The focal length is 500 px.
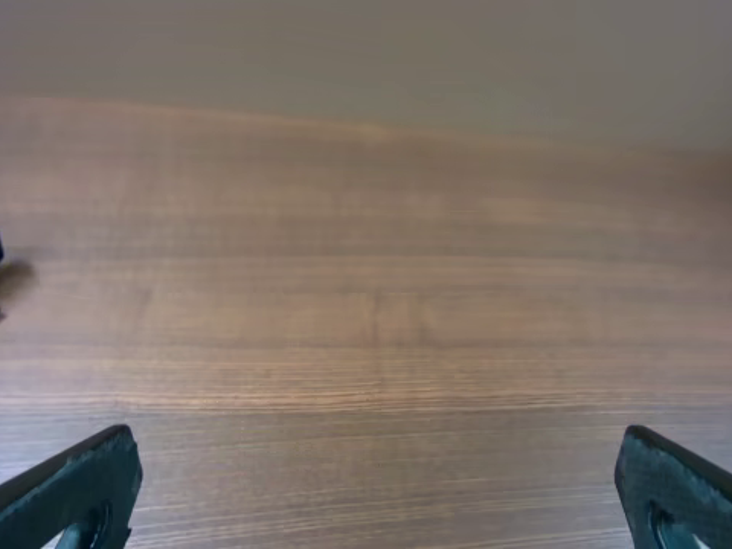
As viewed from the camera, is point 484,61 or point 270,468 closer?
point 270,468

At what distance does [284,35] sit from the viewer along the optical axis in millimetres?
508

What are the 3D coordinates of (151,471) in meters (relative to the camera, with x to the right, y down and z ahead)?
(-0.116, 0.107, 0.271)

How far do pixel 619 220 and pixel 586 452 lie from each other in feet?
0.96

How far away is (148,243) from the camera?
15.65 inches

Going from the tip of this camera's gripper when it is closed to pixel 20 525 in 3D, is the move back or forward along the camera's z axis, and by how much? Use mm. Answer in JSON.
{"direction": "back", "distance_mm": 28}

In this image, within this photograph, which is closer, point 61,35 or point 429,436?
point 429,436

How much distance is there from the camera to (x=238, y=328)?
0.35 m

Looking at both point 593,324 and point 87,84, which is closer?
point 593,324

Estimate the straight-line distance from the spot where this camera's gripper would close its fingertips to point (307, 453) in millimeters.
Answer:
211

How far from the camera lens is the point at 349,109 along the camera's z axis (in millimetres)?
571

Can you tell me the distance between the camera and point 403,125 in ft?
1.94

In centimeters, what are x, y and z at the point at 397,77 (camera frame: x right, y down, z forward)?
(3.5, -21.9, 54.8)

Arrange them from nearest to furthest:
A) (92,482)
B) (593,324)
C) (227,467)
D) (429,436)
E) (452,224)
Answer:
1. (92,482)
2. (227,467)
3. (429,436)
4. (593,324)
5. (452,224)

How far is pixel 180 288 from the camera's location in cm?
36.8

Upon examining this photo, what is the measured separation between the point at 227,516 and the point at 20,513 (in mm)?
217

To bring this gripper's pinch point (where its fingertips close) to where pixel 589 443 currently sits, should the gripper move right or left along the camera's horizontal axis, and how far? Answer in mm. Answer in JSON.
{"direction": "right", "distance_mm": 144}

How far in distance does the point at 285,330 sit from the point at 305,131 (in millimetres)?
282

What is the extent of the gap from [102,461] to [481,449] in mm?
261

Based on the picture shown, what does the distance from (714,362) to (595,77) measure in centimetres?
35.1

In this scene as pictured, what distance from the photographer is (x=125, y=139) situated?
49.7cm

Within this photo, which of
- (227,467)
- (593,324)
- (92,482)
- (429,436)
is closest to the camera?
(92,482)

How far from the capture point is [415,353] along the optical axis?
353 mm

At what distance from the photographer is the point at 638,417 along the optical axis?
33.7cm

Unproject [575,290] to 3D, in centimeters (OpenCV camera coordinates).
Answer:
(18.2, 1.4, 42.3)

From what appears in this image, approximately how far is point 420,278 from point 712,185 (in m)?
0.45

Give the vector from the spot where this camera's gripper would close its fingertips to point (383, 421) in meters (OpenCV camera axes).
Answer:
(0.009, 0.059, 0.216)
